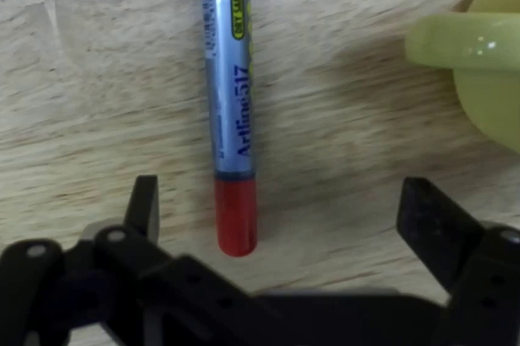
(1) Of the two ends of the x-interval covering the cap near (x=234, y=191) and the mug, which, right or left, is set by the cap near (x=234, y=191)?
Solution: Left
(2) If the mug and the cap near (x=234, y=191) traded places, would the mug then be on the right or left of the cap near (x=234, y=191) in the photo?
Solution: Left
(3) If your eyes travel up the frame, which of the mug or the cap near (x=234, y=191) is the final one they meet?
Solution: The mug
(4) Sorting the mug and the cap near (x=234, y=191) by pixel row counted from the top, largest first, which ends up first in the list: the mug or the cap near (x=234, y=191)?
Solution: The cap
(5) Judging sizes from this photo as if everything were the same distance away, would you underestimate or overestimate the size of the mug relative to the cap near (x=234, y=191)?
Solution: Overestimate
